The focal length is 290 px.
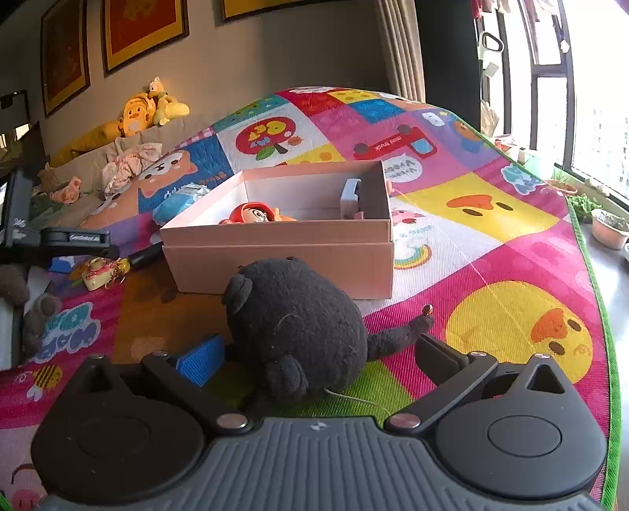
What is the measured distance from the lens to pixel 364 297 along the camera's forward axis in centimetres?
22.4

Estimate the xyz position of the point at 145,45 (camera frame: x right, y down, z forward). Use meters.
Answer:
(-1.029, -1.310, 1.136)

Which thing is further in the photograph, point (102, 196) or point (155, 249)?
point (102, 196)

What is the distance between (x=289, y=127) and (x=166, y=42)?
54.99 inches

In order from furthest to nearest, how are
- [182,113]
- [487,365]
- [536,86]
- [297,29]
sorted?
1. [536,86]
2. [182,113]
3. [297,29]
4. [487,365]

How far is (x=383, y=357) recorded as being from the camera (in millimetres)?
160

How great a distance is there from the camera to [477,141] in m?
0.500

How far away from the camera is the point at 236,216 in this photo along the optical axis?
285 millimetres

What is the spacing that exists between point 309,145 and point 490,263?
411 millimetres

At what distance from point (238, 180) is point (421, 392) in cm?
33.4

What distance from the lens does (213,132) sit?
60.2 cm

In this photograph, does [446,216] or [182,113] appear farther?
[182,113]

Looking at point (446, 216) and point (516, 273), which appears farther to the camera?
point (446, 216)

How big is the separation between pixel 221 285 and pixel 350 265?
11.4 centimetres

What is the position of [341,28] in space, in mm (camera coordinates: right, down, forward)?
(114, -1145, 1067)

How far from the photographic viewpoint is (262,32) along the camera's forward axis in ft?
3.662

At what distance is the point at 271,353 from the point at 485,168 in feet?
1.717

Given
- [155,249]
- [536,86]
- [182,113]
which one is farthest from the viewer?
[536,86]

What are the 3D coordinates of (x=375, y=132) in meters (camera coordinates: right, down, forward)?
(0.112, -0.262, 0.528)

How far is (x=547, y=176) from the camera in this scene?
1.892 metres

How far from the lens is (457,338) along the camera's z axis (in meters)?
0.181

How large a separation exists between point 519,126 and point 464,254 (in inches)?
139.82

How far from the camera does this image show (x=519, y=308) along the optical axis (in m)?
0.190
